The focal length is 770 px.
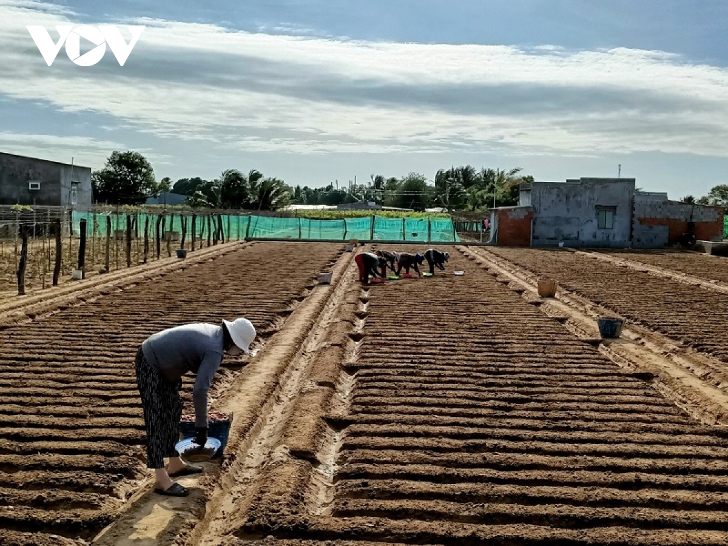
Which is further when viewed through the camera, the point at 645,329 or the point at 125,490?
the point at 645,329

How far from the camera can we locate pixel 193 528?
16.2 feet

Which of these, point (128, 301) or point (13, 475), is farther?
point (128, 301)

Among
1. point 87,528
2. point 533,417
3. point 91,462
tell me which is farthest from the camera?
point 533,417

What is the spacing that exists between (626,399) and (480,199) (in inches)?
1934

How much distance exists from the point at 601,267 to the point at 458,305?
35.9ft

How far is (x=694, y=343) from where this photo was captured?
36.4 feet

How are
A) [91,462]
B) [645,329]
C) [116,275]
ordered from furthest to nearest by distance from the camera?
[116,275]
[645,329]
[91,462]

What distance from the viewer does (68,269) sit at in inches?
840

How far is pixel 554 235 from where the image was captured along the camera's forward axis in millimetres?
35750

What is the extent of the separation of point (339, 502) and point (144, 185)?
62849mm

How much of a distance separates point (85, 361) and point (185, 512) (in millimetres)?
4569

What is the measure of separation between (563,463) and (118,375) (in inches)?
196

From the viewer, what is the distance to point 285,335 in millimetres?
11383

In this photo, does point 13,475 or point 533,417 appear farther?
point 533,417

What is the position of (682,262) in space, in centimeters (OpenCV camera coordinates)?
(1107, -35, 2664)

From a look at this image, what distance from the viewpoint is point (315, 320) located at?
42.1 feet

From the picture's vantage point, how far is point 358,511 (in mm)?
5094

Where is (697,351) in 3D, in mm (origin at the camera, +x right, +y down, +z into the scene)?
(4636, 1093, 10672)

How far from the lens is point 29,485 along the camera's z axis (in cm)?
537

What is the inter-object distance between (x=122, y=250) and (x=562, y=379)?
23.0m

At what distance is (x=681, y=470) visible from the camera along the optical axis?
590cm

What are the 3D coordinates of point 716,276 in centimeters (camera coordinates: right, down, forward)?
(989, 9, 2155)
